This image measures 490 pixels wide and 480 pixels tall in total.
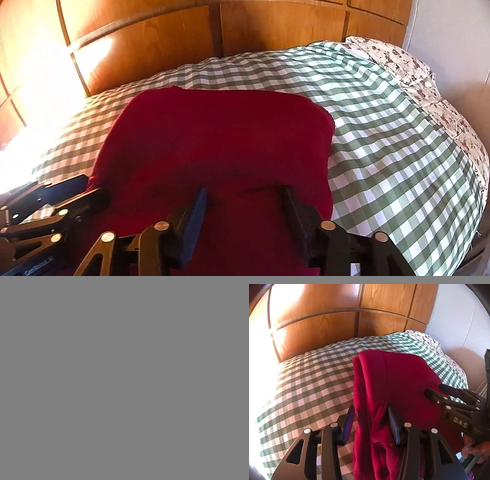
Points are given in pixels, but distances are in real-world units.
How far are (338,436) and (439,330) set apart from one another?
0.92 metres

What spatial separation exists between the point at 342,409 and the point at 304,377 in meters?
0.13

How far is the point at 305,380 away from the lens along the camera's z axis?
18.2cm

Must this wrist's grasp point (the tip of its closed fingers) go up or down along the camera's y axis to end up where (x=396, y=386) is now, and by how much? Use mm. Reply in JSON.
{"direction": "up", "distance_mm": 31}

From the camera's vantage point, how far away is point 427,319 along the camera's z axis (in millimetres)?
501

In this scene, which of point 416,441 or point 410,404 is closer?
point 416,441

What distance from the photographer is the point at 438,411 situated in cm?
11.8

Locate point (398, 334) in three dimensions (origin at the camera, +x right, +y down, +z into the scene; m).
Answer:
(0.155, -0.257, 0.419)

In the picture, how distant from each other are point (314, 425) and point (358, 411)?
3.40 inches

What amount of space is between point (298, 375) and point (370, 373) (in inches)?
7.49

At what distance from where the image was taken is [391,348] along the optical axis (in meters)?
0.31

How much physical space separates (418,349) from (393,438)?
42.9 cm

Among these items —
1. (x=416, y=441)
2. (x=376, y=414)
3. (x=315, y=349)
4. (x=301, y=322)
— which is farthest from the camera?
(x=315, y=349)

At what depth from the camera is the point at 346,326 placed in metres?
0.33

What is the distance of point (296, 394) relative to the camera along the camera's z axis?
0.15 m

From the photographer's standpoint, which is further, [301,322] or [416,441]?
[301,322]

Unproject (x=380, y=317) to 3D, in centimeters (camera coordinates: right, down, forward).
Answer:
(5.9, -32.2, 36.7)

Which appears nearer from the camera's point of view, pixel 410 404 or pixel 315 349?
pixel 410 404

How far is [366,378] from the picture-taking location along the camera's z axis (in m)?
0.13

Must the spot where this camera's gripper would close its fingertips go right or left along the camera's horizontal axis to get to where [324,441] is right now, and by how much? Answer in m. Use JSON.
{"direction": "left", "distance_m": 0.033}

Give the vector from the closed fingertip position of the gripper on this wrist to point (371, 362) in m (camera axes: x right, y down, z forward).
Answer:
(0.005, -0.068, 0.014)

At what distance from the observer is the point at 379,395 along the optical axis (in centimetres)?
11.4

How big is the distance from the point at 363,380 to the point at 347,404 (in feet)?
0.19

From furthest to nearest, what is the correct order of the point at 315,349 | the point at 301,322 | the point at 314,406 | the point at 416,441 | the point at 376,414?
1. the point at 315,349
2. the point at 301,322
3. the point at 314,406
4. the point at 376,414
5. the point at 416,441

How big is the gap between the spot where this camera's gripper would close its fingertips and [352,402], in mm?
46

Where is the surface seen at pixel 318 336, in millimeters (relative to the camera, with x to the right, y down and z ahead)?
(-200, -190, 296)

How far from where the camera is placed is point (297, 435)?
10.3cm
